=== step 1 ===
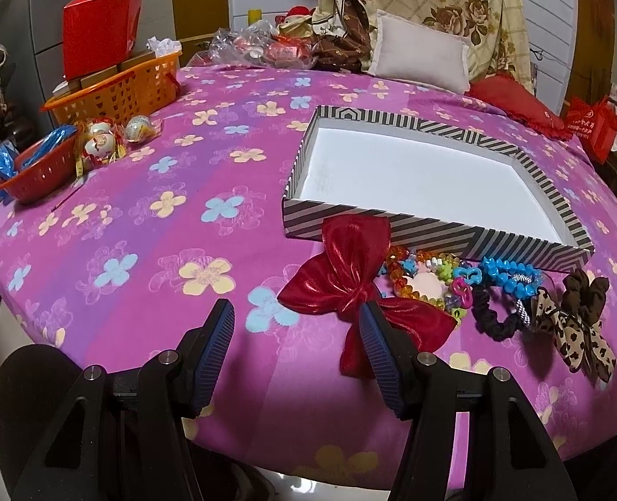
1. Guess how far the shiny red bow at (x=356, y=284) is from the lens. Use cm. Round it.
16 cm
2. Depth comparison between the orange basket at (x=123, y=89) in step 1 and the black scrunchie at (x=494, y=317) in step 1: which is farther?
The orange basket
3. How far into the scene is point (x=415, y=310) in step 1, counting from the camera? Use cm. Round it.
14 cm
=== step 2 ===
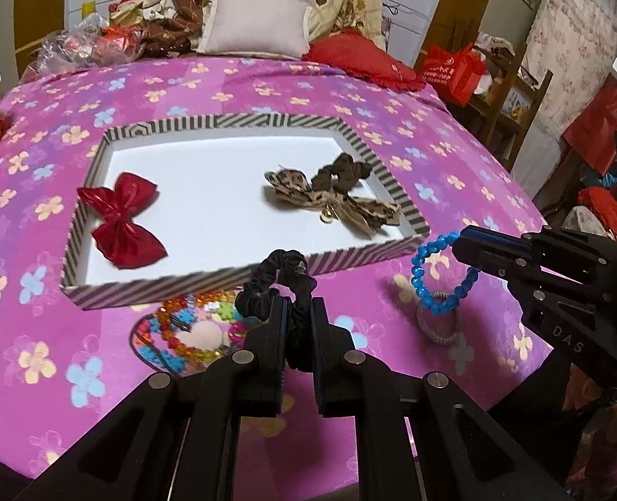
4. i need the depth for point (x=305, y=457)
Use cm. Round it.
14 cm
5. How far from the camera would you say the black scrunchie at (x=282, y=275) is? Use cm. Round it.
14 cm
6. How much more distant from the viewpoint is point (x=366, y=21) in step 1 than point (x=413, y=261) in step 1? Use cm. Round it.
58 cm
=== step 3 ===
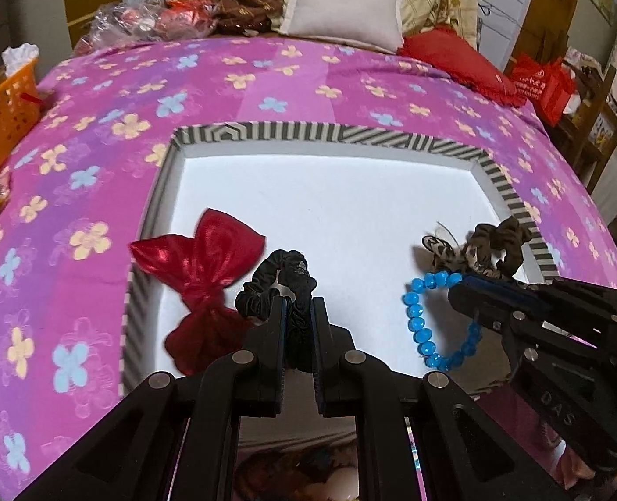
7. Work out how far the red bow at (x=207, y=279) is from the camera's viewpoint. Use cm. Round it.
15 cm
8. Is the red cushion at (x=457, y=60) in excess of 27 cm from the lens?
Yes
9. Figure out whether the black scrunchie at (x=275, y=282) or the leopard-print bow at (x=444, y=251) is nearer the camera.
The black scrunchie
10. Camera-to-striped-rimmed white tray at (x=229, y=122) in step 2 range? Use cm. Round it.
31 cm
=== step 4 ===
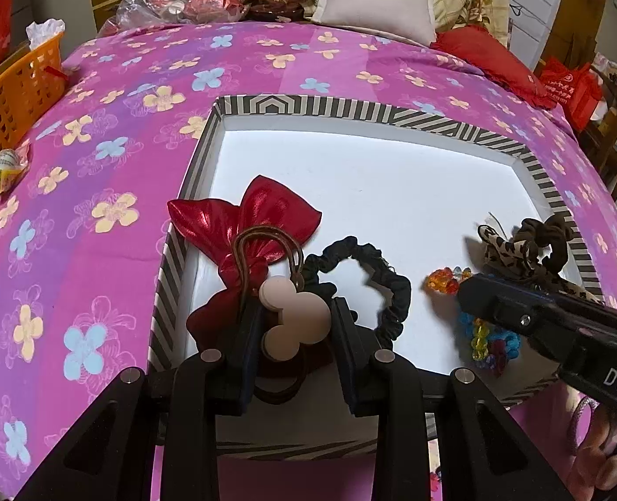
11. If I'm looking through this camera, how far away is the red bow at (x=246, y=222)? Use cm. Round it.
14 cm
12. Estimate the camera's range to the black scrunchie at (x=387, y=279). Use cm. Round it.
14 cm
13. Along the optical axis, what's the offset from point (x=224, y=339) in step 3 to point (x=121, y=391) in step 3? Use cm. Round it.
-4 cm
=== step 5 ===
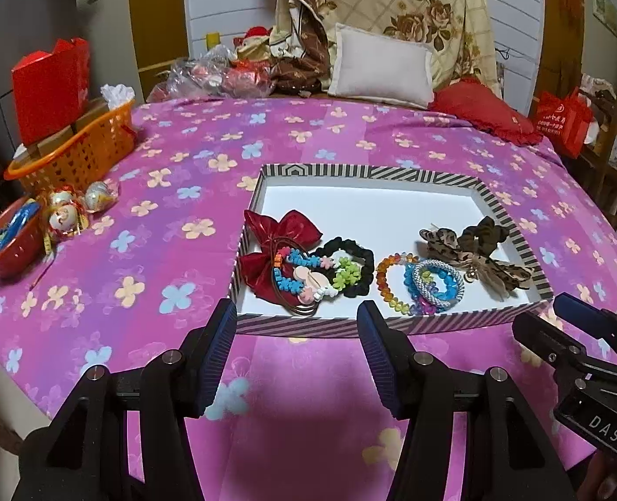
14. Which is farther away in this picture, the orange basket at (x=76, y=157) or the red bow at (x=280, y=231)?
The orange basket
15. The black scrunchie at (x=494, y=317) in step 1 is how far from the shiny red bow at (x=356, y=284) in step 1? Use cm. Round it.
11 cm
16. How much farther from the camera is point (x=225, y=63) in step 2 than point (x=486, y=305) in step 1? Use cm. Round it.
37 cm
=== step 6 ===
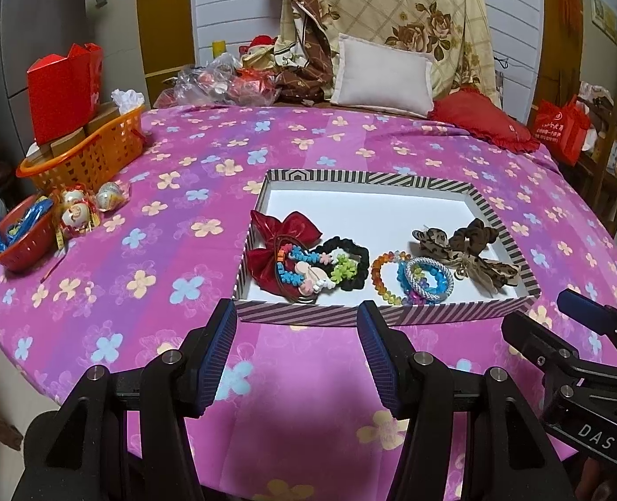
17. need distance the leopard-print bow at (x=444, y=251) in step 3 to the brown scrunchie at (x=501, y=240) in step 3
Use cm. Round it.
7 cm
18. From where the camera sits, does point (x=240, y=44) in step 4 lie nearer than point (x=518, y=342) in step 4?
No
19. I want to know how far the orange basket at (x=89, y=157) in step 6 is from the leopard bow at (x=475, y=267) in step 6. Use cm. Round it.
64 cm
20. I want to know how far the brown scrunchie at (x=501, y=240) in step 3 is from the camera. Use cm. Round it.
18 cm
